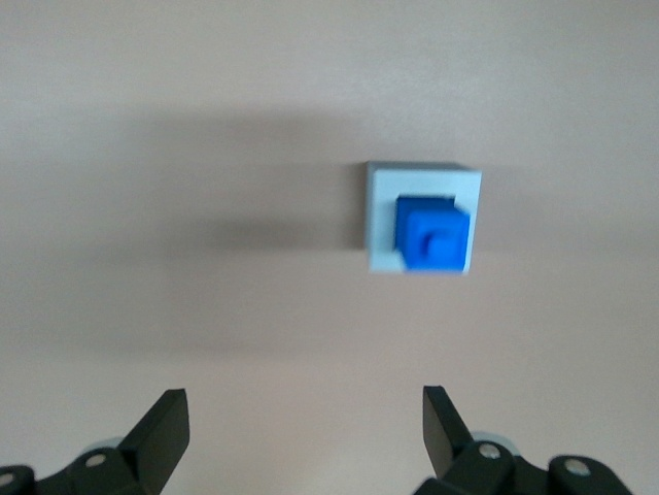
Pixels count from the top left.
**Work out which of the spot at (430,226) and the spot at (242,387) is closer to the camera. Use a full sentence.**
In the depth comparison of the spot at (430,226) and the spot at (242,387), the closer one is the spot at (430,226).

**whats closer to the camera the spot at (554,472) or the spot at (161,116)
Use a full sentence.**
Out of the spot at (554,472) and the spot at (161,116), closest to the camera is the spot at (554,472).

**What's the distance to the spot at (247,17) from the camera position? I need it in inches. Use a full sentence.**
The camera sees the spot at (247,17) at a depth of 14.7 inches.

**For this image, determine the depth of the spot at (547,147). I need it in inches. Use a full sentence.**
The range from the camera to the spot at (547,147) is 16.0 inches.

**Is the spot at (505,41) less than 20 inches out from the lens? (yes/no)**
yes

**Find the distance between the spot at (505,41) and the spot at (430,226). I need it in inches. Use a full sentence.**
The direct distance between the spot at (505,41) and the spot at (430,226) works out to 8.7 inches.

